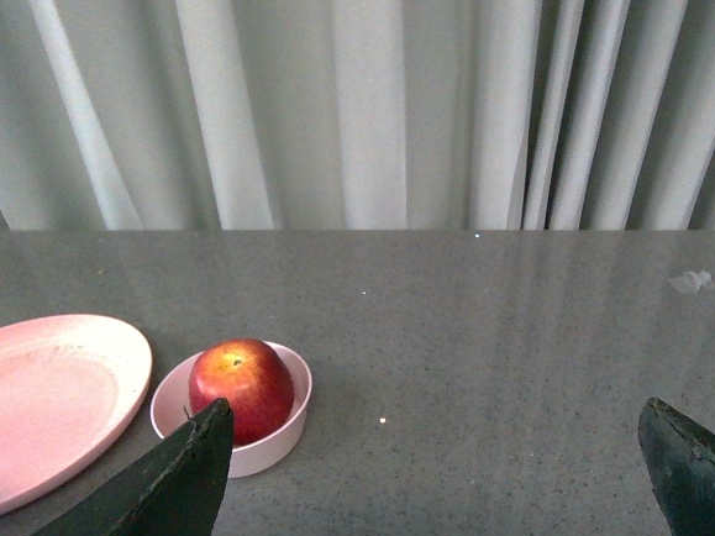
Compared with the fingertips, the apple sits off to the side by 11.7cm to the left.
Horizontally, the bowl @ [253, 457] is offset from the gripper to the left.
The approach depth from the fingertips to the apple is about 20.1cm.
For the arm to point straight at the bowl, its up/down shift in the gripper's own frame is 19.7cm down.
